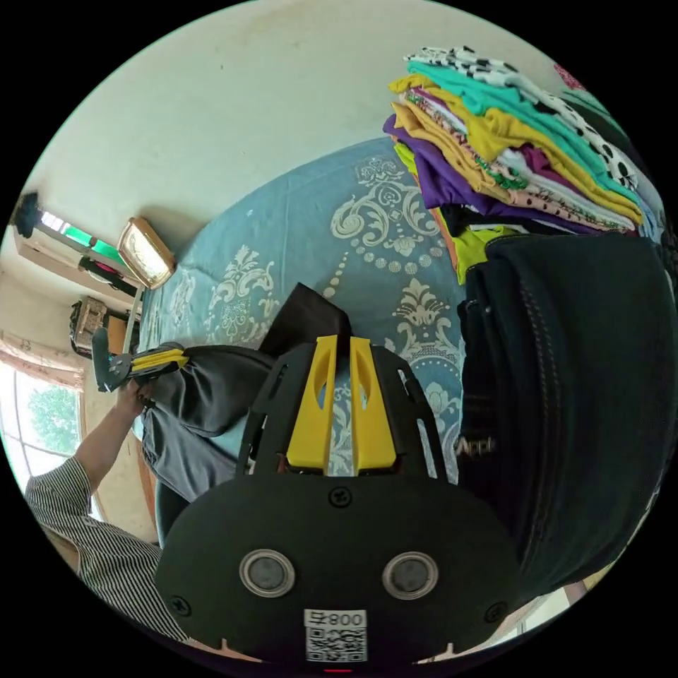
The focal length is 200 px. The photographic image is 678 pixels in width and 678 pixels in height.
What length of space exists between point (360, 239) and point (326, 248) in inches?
2.64

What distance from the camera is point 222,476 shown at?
33.6 cm

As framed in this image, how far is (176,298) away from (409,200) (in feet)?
2.880

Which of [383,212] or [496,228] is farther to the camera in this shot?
[383,212]

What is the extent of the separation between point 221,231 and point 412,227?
2.104ft

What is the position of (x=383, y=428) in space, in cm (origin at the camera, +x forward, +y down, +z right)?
(6.9, 3.1, 1.5)

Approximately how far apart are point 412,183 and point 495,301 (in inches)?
14.10

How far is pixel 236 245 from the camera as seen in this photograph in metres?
0.484

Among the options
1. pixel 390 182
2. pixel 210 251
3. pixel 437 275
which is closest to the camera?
pixel 437 275

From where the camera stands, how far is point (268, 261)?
16.00 inches

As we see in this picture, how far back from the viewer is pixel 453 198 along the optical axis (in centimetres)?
15.4

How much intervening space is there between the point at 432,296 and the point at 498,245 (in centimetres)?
14.4

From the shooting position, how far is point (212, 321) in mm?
460

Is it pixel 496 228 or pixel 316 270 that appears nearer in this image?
pixel 496 228

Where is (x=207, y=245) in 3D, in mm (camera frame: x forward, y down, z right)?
(585, -372, -505)

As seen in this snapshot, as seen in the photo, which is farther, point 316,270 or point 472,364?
point 316,270

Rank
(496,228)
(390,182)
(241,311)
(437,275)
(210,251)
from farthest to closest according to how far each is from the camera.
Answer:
(210,251)
(241,311)
(390,182)
(437,275)
(496,228)

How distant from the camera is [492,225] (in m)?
0.161

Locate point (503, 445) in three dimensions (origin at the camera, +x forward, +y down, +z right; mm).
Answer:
(86, 60, 98)

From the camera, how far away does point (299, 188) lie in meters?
0.422

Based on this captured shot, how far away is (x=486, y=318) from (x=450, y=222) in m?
0.151

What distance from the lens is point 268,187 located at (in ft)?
1.603

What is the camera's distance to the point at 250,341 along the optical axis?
1.256 ft
